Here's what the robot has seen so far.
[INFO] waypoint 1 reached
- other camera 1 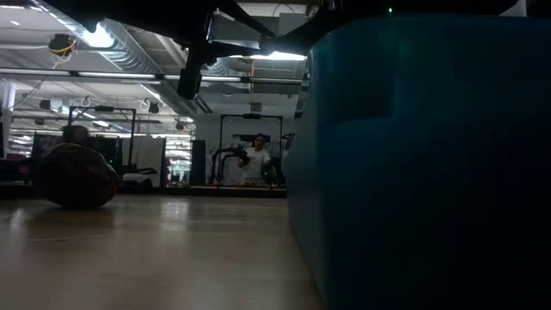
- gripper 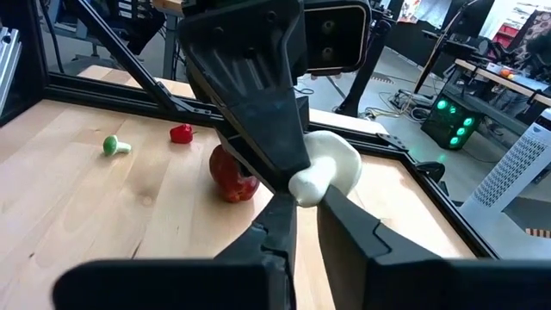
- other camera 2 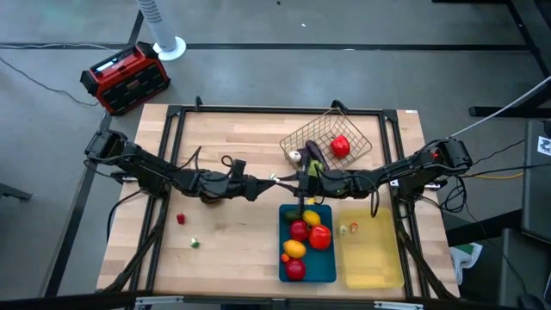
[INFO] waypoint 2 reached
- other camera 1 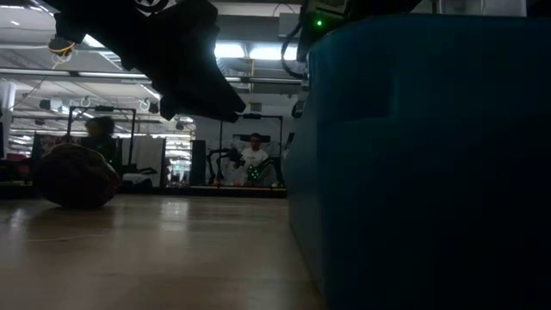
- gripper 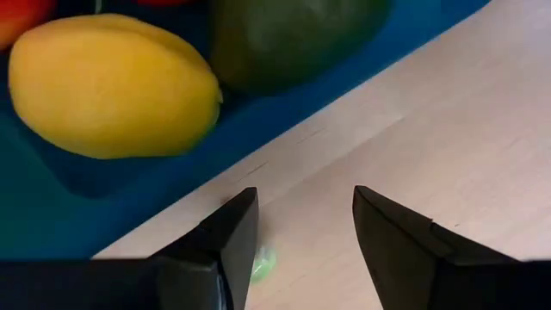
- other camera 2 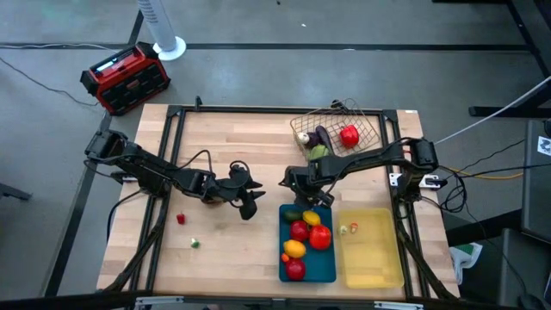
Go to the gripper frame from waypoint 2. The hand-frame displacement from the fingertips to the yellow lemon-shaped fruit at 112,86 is 5.9 centimetres to the left, 4.6 centimetres up and 1.1 centimetres back.
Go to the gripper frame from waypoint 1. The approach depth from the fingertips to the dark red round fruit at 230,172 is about 23.3 centimetres.
